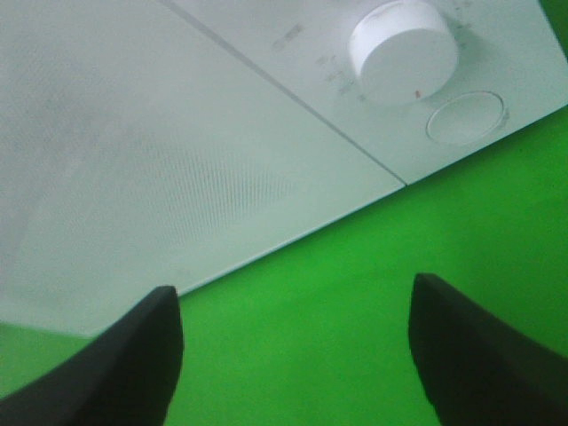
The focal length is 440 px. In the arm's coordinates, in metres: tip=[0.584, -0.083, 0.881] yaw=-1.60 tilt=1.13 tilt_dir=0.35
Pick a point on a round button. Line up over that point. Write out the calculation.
Round button: pixel (466, 117)
Spot straight below the gripper: (455, 401)
Offset right in the picture ≈ 0.051 m
Offset up in the picture ≈ 0.100 m
Picture right, in the arm's axes = (cos(yaw), sin(yaw)) = (cos(-1.60), sin(-1.60)) = (-0.029, -1.000)
Picture up, in the arm's axes = (-sin(yaw), cos(yaw)) = (1.000, -0.029)
Move = offset right · picture right + offset up · picture up = 0.051 · (-0.029, -1.000) + 0.100 · (1.000, -0.029) = (0.099, -0.054) m
Target = tip + move = (0.584, -0.083) + (0.099, -0.054) = (0.683, -0.137) m
Distance to move = √(0.099² + (-0.054)²) = 0.113 m
Lined up already (within 0.02 m)? 0.113 ≥ 0.02, so no
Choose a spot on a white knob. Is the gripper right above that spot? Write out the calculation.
White knob: pixel (403, 40)
Spot straight below the gripper: (455, 401)
Offset right in the picture ≈ 0.048 m, ignoring height (the point only appears left of the landing spot because of the viewpoint)
Offset up in the picture ≈ 0.084 m
Picture right, in the arm's axes = (cos(yaw), sin(yaw)) = (cos(-1.60), sin(-1.60)) = (-0.029, -1.000)
Picture up, in the arm's axes = (-sin(yaw), cos(yaw)) = (1.000, -0.029)
Move = offset right · picture right + offset up · picture up = 0.048 · (-0.029, -1.000) + 0.084 · (1.000, -0.029) = (0.083, -0.050) m
Target = tip + move = (0.584, -0.083) + (0.083, -0.050) = (0.667, -0.133) m
Distance to move = √(0.083² + (-0.050)²) = 0.097 m
Lined up (within 0.02 m)? 0.097 ≥ 0.02, so no
